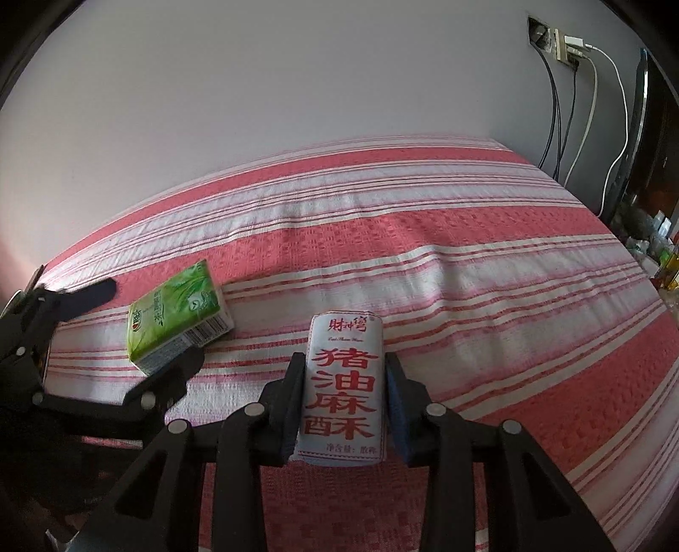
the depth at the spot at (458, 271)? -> From the lens, the spot at (458, 271) is about 15.8 cm away.
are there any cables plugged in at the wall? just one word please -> yes
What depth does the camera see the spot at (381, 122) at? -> The spot at (381, 122) is at a depth of 35.1 cm.
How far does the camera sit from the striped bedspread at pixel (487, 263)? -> Along the camera's viewing axis, the striped bedspread at pixel (487, 263) is 16.0 cm out.
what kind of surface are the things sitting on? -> they're on a red, pink and white striped cloth that looks a bit wrinkled.
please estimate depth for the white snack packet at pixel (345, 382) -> Seen from the camera, the white snack packet at pixel (345, 382) lies at a depth of 10.0 cm.
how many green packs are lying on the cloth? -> there is one green pack on the cloth.
